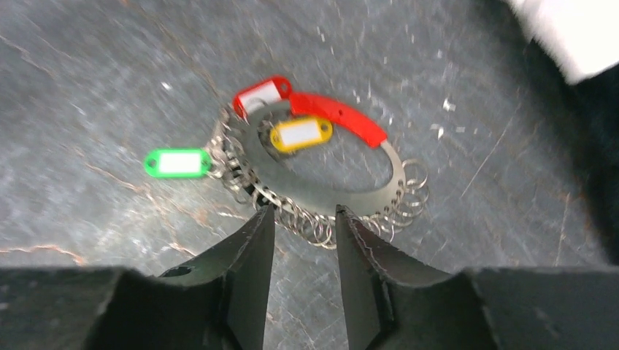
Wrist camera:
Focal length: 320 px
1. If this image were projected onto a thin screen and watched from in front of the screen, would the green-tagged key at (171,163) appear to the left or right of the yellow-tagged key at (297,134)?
left
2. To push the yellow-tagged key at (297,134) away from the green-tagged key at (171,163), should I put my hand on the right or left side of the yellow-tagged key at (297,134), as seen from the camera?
left
